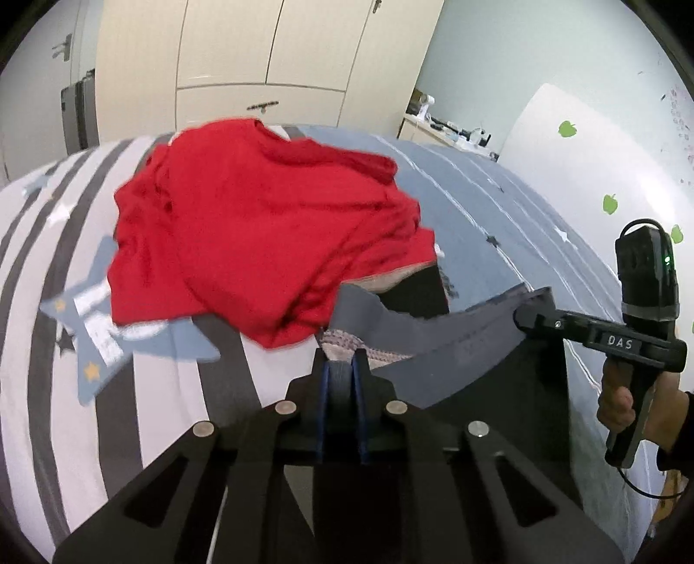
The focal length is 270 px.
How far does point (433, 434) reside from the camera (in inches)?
2.48

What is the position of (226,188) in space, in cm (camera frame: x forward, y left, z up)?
(21.0, 10.0, 8.4)

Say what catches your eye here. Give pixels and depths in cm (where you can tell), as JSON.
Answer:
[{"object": "grey waistband", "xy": [434, 334], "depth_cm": 18.5}, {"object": "dark garment", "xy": [499, 391], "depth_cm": 18.6}, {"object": "bed", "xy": [499, 208], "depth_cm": 51.5}, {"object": "red shirt", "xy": [260, 226], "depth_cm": 19.8}, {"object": "wardrobe", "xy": [260, 52]}]

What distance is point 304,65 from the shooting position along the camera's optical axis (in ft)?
2.798

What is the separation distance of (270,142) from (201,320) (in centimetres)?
17.8

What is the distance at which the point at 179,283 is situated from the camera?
19.0cm

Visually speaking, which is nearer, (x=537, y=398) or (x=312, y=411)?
(x=312, y=411)

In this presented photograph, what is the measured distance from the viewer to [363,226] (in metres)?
0.209

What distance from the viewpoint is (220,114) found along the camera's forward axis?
2.812ft

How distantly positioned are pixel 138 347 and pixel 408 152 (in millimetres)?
644

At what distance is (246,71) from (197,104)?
238 millimetres

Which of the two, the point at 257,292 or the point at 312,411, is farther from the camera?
the point at 257,292

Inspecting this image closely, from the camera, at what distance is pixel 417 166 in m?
0.522

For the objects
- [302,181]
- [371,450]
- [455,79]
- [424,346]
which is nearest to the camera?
[371,450]

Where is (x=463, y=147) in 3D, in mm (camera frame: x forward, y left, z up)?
(914, -512, 565)

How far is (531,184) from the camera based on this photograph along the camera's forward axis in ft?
2.812

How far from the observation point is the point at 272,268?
0.185 m

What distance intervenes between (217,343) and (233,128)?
22.3cm
